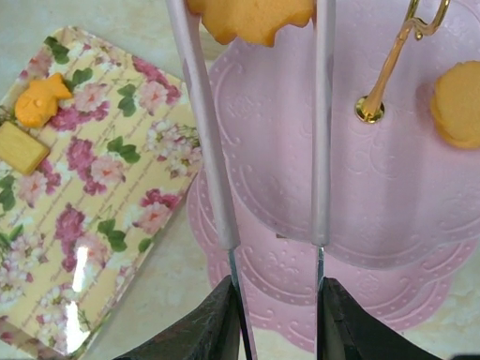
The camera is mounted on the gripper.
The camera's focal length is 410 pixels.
Which half of a mirrored copy of this photo contains the orange pastry @ (34, 108), left or right?
Right.
A helper must lay a rope straight from the camera to one object. Which requires the longest rope, the orange cookie @ (472, 107) or the orange pastry @ (34, 108)?
The orange pastry.
If a box is put right beside the orange cookie @ (472, 107) on its right-hand side in the picture, is it horizontally closer to the orange pastry @ (34, 108) than the orange cookie @ (472, 107) is?
No.
